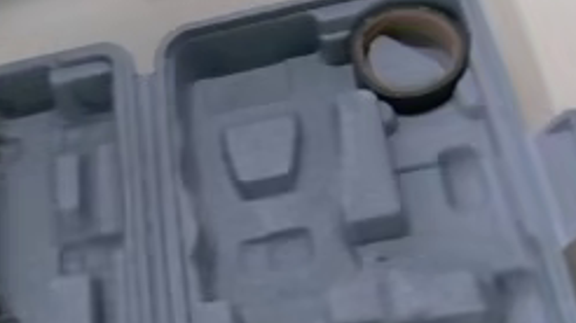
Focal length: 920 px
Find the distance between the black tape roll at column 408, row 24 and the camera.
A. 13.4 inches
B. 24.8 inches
A.
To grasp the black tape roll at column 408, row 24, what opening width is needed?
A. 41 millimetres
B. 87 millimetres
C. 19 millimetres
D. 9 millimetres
A.
